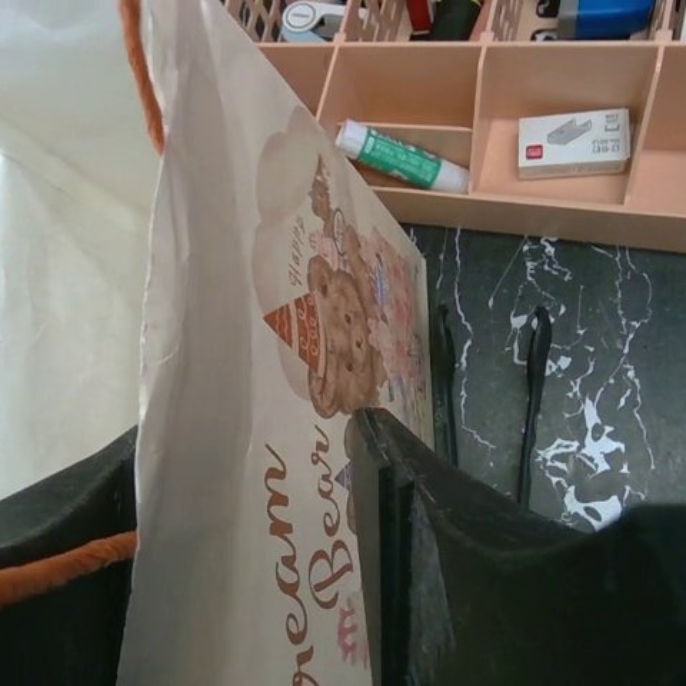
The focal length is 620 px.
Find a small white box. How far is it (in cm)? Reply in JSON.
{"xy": [573, 143], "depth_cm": 33.0}
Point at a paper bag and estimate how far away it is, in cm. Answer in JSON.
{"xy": [283, 313], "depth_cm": 15.7}
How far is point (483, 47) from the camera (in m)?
0.309
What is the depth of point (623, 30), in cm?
36.5
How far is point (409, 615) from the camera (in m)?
0.089
